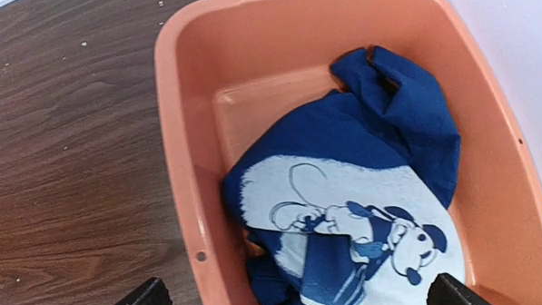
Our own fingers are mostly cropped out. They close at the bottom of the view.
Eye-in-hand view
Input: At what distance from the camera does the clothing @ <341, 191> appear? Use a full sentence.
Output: From where the picture was taken, the clothing @ <341, 191> is about 8.9 in away.
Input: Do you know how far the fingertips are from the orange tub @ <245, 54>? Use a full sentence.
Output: The straight-line distance between the gripper tips and the orange tub @ <245, 54> is 9.1 in.
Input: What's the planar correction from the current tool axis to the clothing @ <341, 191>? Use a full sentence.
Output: The alignment correction needed for the clothing @ <341, 191> in the gripper frame is 1.3 in to the right and 1.7 in down.
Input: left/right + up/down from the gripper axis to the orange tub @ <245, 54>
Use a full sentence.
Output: The in-plane displacement from the gripper axis to the orange tub @ <245, 54> amounts to 1.9 in to the left and 1.7 in up.
